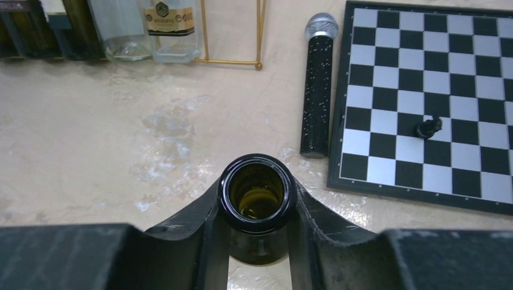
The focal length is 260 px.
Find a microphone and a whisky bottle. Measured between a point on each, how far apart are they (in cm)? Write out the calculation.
Microphone: at (321, 30), depth ≈ 39.6 cm
Whisky bottle: at (118, 15), depth ≈ 38.7 cm
Gap in the image plane ≈ 30.5 cm
Depth gap = 39.6 - 38.7 = 0.9 cm
Distance = √(gap in the image plane² + depth gap²) = √(30.5² + 0.9²) = 30.5 cm
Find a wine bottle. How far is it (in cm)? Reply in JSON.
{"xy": [34, 39], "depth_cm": 42.3}
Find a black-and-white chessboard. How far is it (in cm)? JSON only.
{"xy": [426, 67], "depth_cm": 38.7}
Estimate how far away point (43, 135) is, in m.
0.440
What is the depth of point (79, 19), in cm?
39.5
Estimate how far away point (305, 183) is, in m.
0.376
